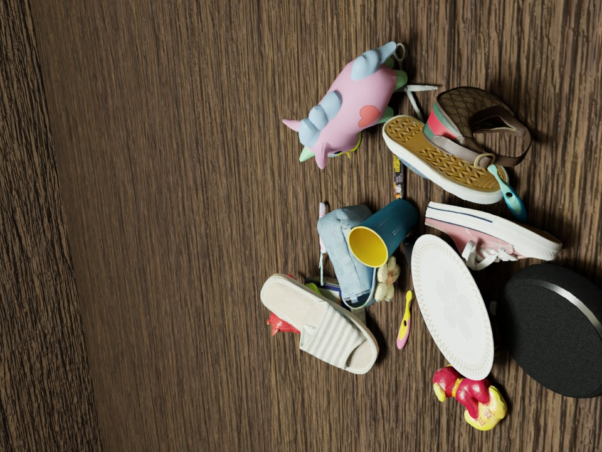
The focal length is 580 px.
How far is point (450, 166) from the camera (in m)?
0.872
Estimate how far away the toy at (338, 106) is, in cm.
94.1
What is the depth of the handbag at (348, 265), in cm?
105.7
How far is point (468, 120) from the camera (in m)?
0.757
